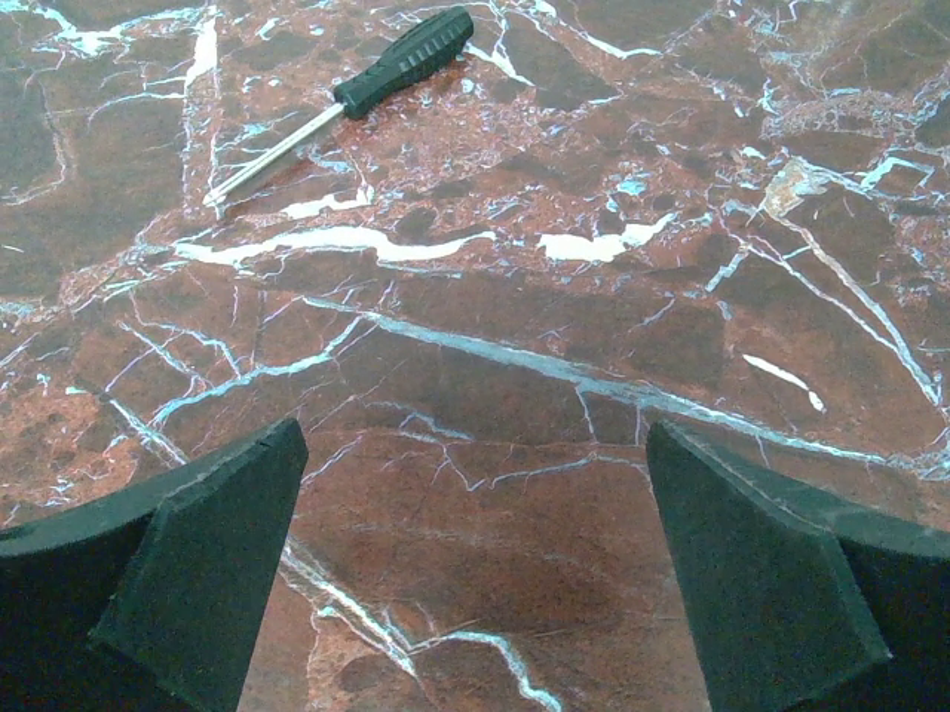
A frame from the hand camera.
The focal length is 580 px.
| forward fingertip travel left to the screwdriver | 18.8 centimeters |
| side offset from the gripper to the screwdriver | 1.6 centimeters left |
